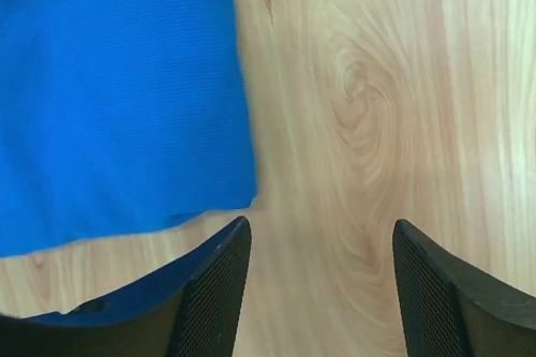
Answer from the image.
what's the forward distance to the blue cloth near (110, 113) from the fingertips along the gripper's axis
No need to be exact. About 0.06 meters.
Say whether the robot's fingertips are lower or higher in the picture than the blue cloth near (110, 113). Lower.
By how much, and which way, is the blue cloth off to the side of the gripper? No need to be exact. 0.10 meters to the left.
